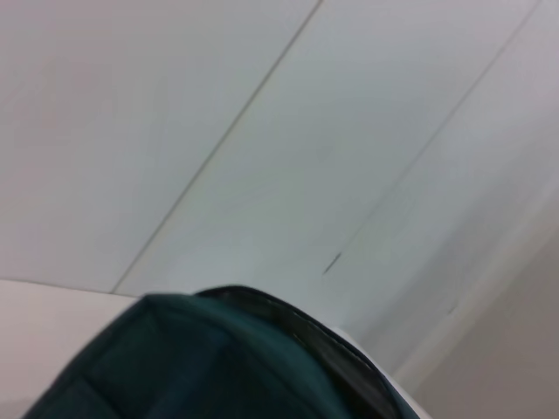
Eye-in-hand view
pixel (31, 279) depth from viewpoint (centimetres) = 51.4
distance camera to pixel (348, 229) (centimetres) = 84.3
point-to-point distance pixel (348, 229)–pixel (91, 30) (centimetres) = 53.1
